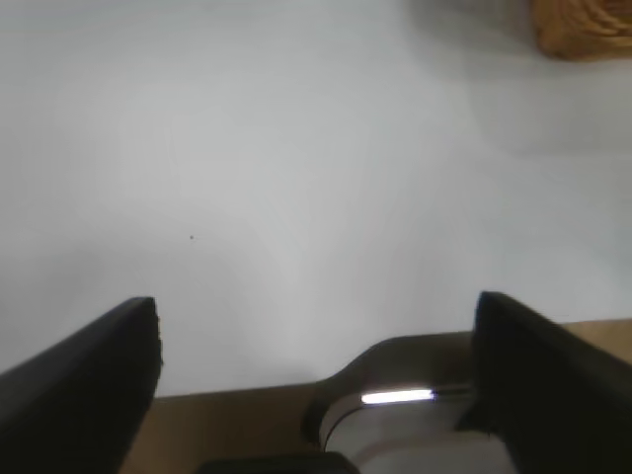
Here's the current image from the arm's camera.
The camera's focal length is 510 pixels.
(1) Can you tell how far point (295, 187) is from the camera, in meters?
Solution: 0.335 meters
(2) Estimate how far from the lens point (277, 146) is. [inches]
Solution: 13.4 inches
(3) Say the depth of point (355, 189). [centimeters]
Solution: 33.7 centimeters
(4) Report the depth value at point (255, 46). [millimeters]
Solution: 351 millimeters
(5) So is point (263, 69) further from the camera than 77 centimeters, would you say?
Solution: No
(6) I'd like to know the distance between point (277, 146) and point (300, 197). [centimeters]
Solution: 3.8 centimeters
